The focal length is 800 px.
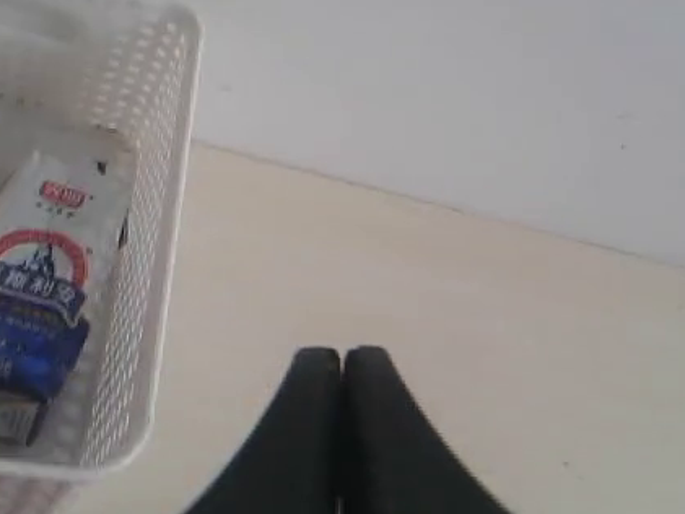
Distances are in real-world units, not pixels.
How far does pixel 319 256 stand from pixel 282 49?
4.11 inches

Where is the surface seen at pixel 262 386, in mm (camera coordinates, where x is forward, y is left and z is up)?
(351, 34, -55)

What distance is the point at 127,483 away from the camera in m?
0.307

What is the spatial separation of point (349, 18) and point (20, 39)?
0.479 ft

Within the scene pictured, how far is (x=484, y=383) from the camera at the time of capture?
1.317 feet

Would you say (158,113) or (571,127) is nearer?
(158,113)

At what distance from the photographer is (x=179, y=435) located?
0.325m

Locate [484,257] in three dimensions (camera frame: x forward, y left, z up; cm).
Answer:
(45.1, -7.9, 0.0)

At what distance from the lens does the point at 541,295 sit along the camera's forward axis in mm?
454

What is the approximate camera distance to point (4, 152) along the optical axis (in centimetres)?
36.3

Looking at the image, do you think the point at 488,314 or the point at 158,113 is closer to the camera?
the point at 158,113

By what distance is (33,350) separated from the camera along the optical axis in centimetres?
27.2

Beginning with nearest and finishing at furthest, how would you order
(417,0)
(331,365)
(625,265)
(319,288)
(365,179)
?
(331,365) → (417,0) → (319,288) → (365,179) → (625,265)

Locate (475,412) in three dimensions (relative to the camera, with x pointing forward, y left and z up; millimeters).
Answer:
(390, -63, -73)

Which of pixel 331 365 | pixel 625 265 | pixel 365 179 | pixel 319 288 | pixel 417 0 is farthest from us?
pixel 625 265

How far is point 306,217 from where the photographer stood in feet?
1.364

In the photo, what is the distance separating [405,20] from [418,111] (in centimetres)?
5.9

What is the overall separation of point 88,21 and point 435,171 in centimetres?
19.8

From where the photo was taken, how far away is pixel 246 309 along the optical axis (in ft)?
1.212

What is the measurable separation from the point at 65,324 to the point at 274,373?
0.103 meters

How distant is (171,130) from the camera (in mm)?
317

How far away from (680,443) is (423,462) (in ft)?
1.298

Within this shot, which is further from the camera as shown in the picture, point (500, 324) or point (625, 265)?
point (625, 265)
